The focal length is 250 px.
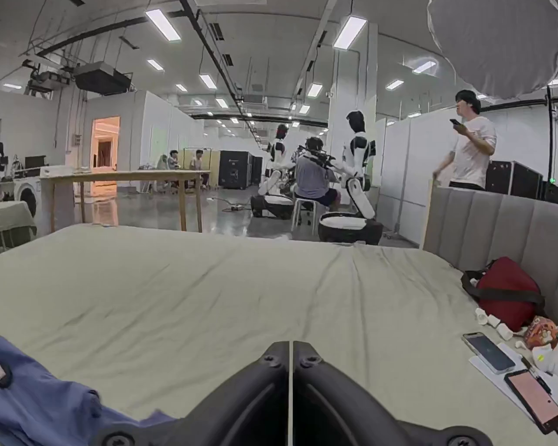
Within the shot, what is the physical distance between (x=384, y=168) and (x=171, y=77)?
6.765 metres

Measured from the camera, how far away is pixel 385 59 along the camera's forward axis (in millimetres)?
5585

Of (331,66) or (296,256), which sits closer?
(296,256)

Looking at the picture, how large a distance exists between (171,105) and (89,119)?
8.741 ft

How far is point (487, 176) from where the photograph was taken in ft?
10.097

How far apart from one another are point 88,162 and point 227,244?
7.628 meters

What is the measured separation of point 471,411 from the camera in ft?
0.736

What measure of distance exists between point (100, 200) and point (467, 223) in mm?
6800

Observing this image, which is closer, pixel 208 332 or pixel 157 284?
pixel 208 332

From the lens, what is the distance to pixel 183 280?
0.652m

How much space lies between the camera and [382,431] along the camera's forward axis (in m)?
0.048

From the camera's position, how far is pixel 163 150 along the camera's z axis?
274.26 inches

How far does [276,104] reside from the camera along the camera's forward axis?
307.60 inches

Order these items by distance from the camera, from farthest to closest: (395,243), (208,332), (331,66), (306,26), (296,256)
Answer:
(331,66) → (306,26) → (395,243) → (296,256) → (208,332)

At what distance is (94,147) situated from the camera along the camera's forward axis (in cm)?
599.8

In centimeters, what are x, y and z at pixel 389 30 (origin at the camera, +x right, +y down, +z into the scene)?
(274.6, -505.2, 474.0)

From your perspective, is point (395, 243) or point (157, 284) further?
point (395, 243)

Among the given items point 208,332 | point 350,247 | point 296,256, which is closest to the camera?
point 208,332

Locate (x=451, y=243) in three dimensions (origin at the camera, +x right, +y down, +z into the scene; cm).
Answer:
(74.3, 8.0, 89.4)

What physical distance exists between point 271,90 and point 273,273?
27.138 feet

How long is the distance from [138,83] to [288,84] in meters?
4.852

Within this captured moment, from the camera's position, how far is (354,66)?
525.4 cm

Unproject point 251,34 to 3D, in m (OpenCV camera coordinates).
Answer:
(-0.841, -5.256, 5.609)
